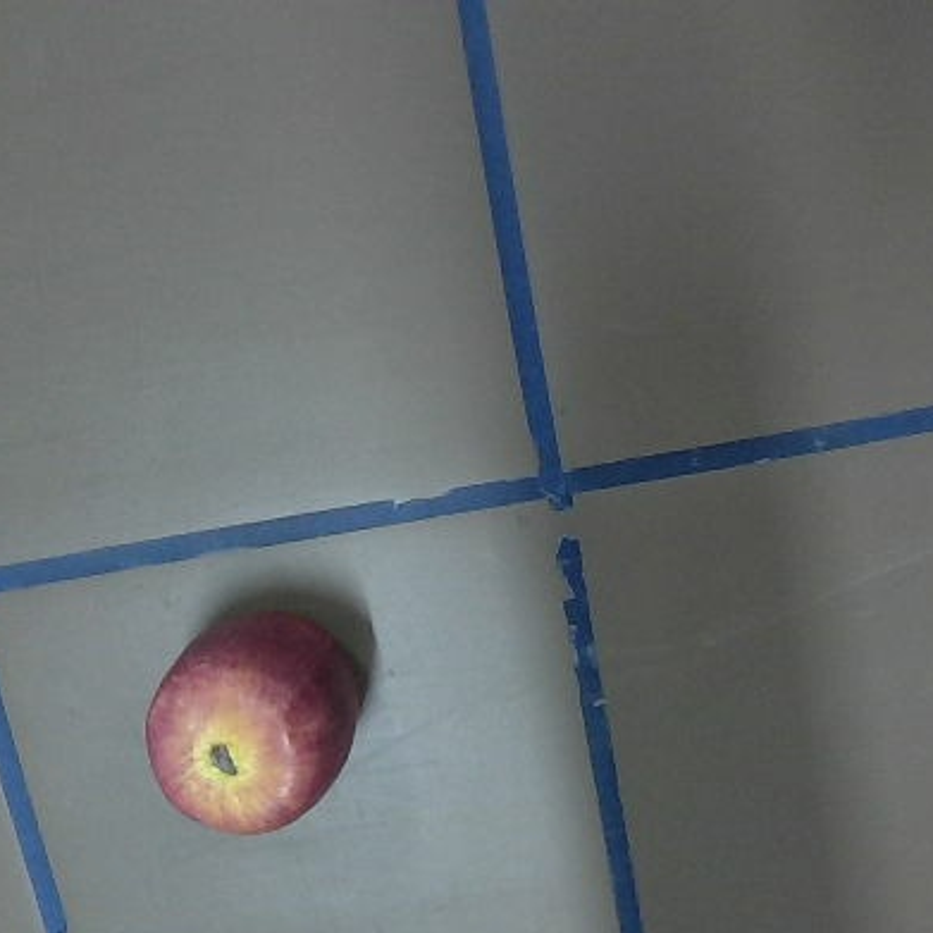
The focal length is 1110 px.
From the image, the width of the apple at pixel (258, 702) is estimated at 7.0 centimetres.
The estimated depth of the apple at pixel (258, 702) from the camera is 38.4 centimetres.
